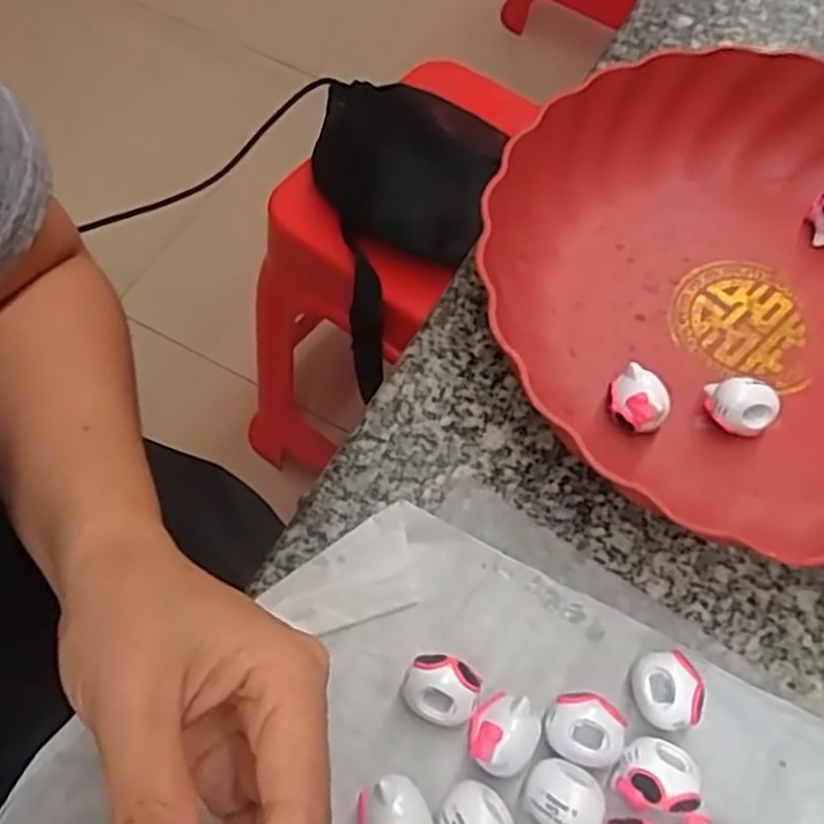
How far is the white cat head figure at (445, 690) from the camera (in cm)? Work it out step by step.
Edge pixels: (400, 690), (481, 690)
True size: about 2.7 cm
Apparent size = 481 - 400 = 81 px
Focal length: about 780 px
Distance from the camera = focal length * true size / apparent size = 780 * 2.7 / 81 = 26.0 cm
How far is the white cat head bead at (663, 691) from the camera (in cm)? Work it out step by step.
Edge pixels: (668, 650), (668, 732)
True size: about 2.8 cm
Apparent size = 732 - 650 = 82 px
Distance from the camera = focal length * true size / apparent size = 780 * 2.8 / 82 = 26.6 cm
